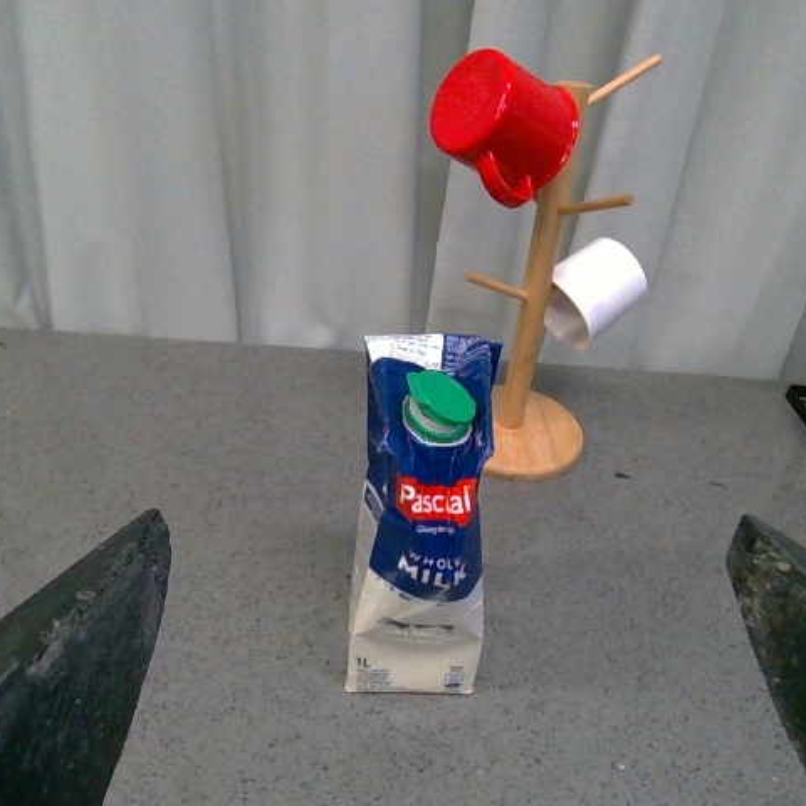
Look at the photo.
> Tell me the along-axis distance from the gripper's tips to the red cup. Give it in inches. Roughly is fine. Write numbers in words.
fourteen inches
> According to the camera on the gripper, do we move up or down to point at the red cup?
up
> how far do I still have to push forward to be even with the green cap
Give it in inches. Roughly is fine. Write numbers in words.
seven inches
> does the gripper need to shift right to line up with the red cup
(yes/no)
yes
